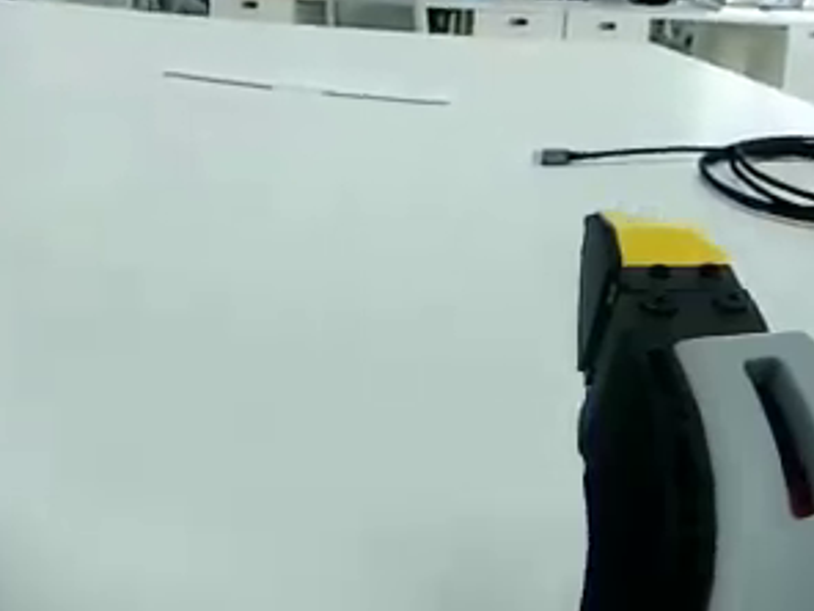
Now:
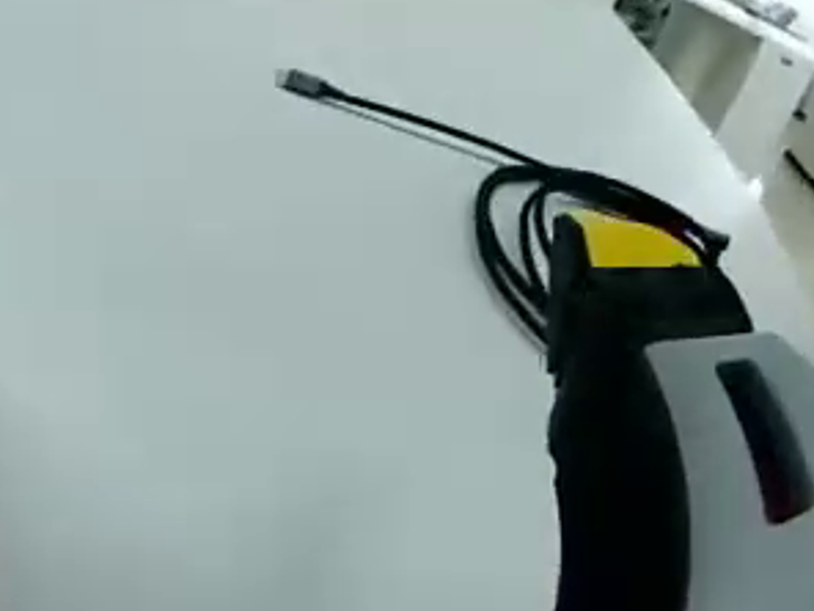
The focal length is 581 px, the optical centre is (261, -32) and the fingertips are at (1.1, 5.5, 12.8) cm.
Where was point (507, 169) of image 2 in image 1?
[706, 156]
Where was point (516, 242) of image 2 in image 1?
[745, 185]
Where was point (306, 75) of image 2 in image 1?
[553, 150]
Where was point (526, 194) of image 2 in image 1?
[727, 163]
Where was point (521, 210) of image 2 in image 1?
[732, 171]
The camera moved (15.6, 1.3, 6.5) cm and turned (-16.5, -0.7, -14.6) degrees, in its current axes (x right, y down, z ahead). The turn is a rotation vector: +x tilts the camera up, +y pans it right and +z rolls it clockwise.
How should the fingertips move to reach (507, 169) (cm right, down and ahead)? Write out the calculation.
Same point in image 1: (706, 156)
Lens distortion: too large to triangulate
Depth by eye ≈ 26.3 cm
Right of the camera ≈ 12.5 cm
Down from the camera ≈ 10.2 cm
Offset = (right, down, depth) - fingertips = (12.5, 10.2, 26.3) - (1.1, 5.5, 12.8) = (11.4, 4.7, 13.5) cm
Is that point where the fingertips would close? no
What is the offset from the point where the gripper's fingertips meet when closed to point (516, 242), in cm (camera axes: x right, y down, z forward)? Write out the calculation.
Same point in image 1: (745, 185)
Lens distortion: too large to triangulate
Depth by eye ≈ 21.8 cm
Right of the camera ≈ 11.3 cm
Down from the camera ≈ 12.1 cm
Offset = (right, down, depth) - fingertips = (11.3, 12.1, 21.8) - (1.1, 5.5, 12.8) = (10.2, 6.6, 9.0) cm
Is that point where the fingertips would close? no
